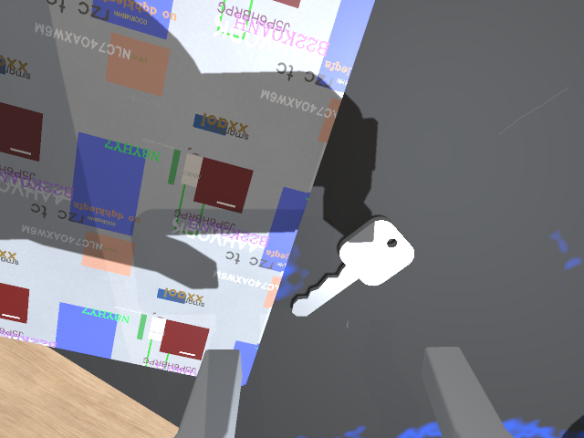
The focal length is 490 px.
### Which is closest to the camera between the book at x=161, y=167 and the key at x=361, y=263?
The book

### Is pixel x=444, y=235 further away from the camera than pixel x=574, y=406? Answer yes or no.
No

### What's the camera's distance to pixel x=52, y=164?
Roughly 14.8 cm

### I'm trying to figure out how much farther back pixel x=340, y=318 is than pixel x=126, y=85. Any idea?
Roughly 6.6 cm

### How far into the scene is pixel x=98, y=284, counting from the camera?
Roughly 16.7 cm

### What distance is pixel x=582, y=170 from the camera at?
Roughly 17.8 cm

